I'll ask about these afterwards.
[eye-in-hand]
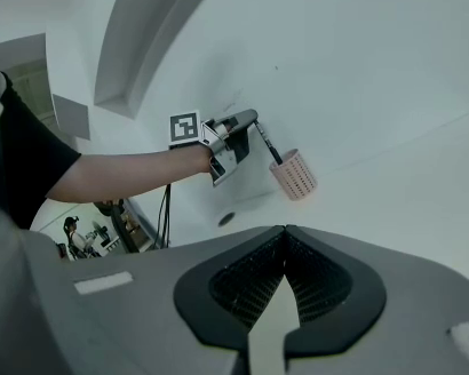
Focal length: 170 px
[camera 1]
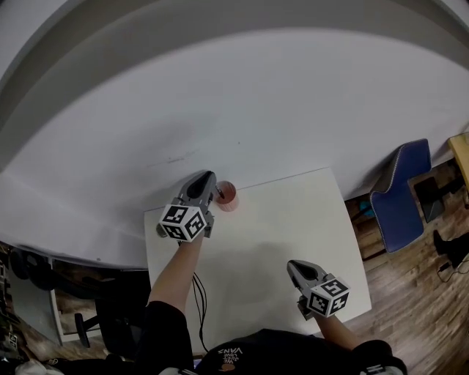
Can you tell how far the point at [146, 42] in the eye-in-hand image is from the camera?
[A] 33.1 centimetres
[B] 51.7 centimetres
B
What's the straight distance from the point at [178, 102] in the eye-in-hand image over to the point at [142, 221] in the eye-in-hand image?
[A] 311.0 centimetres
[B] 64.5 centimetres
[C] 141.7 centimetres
B
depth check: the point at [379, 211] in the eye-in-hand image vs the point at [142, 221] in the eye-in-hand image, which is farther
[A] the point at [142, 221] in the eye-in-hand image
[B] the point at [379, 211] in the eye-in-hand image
A
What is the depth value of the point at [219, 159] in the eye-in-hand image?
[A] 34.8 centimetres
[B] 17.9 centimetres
A
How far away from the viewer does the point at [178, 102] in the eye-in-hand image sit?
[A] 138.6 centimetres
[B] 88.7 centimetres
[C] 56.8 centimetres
C
